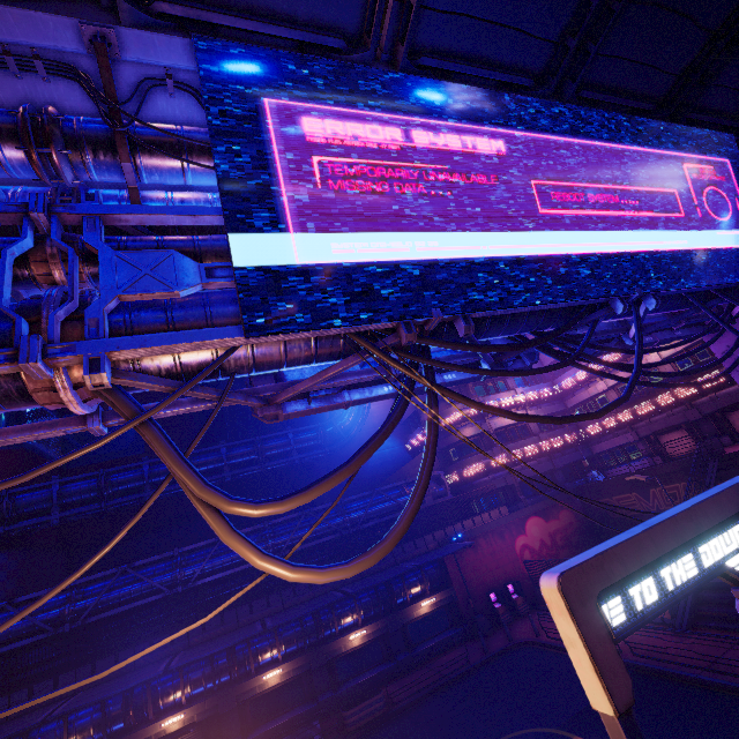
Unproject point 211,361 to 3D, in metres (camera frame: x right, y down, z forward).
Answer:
(-2.27, -0.11, 5.33)

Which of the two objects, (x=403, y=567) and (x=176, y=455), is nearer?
(x=176, y=455)

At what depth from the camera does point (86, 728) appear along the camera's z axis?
1791cm

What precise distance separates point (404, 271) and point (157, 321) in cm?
357

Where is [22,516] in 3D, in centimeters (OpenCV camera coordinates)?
(-2349, 997, 2502)

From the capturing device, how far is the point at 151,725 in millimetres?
18344

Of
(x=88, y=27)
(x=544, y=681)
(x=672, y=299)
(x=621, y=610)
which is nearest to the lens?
(x=621, y=610)

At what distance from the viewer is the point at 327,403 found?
7434 millimetres

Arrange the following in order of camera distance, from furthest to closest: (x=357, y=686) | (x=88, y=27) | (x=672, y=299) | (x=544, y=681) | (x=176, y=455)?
(x=357, y=686) → (x=544, y=681) → (x=672, y=299) → (x=88, y=27) → (x=176, y=455)

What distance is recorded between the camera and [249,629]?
734 inches

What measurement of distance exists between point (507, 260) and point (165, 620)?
27.3m

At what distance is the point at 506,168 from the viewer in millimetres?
6906

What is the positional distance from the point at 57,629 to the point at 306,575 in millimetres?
22411

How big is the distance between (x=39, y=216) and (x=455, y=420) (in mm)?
31376

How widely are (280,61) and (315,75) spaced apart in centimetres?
55

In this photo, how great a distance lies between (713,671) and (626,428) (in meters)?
21.7

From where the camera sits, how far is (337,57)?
627 cm

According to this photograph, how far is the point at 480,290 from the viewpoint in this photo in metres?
6.16

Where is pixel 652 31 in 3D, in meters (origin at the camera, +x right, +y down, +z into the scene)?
(6.14, -7.31, 8.00)

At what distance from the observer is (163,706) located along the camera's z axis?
753 inches

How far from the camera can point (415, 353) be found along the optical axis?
20.6ft

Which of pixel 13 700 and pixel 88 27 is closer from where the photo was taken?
pixel 88 27

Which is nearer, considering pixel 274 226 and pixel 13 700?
pixel 274 226
